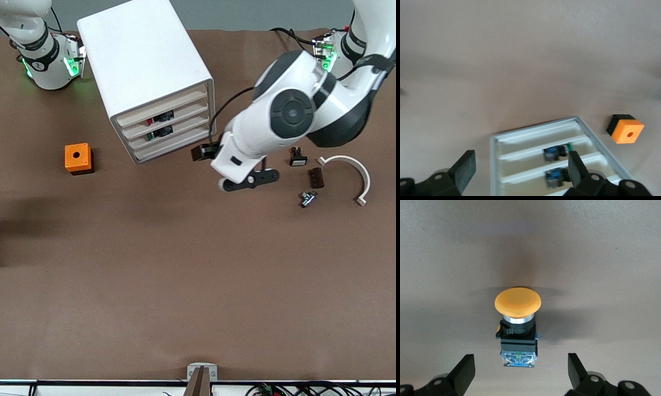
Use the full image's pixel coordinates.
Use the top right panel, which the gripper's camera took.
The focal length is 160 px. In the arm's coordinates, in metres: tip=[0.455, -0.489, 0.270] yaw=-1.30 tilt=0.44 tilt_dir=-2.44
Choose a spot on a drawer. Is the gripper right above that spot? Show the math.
Drawer: at (538, 134)
Going straight down, the gripper lands at: (506, 74)
Gap right in the picture ≈ 0.081 m
Gap up in the picture ≈ -0.188 m
Picture right, in the arm's axes = (cos(yaw), sin(yaw)) = (cos(-1.30), sin(-1.30)) = (0.267, -0.964)
Picture up, in the arm's axes = (-sin(yaw), cos(yaw)) = (0.964, 0.267)
Move = gap right × picture right + gap up × picture up = 0.081 × (0.267, -0.964) + (-0.188) × (0.964, 0.267) = (-0.160, -0.128) m
New position = tip + move = (0.455, -0.489) + (-0.160, -0.128) = (0.295, -0.617) m
Distance to move = √((-0.160)² + (-0.128)²) = 0.205 m
Lined up (within 0.02 m)? 0.205 ≥ 0.02, so no
